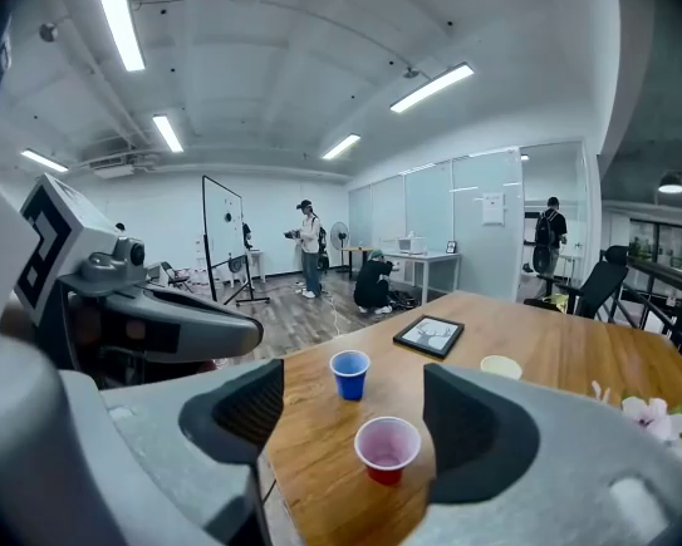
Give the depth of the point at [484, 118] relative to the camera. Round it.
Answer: 2.0m.
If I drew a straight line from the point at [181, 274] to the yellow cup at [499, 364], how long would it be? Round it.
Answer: 5.2m.
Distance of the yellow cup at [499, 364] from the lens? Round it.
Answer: 0.3m.
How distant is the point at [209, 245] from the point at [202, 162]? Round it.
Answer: 3.5m.
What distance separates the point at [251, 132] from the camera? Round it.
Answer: 3.6m.
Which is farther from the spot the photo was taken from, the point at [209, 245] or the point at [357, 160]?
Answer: The point at [357, 160].
